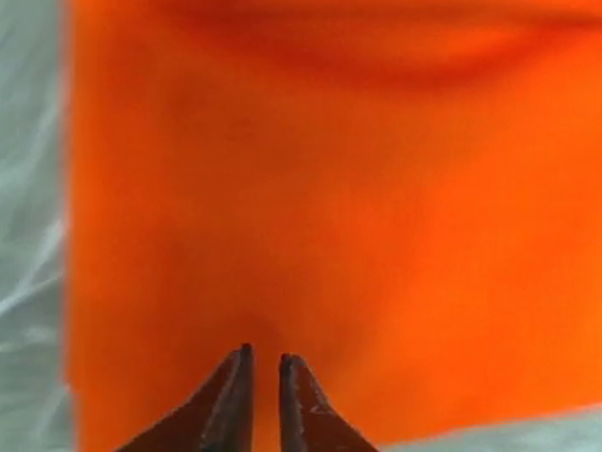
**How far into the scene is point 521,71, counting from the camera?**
0.186m.

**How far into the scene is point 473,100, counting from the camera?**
0.183m.

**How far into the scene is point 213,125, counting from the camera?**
0.162m.

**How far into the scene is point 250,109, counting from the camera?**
0.164m.

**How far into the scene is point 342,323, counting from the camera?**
0.187m.

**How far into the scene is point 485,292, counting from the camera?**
0.201m.

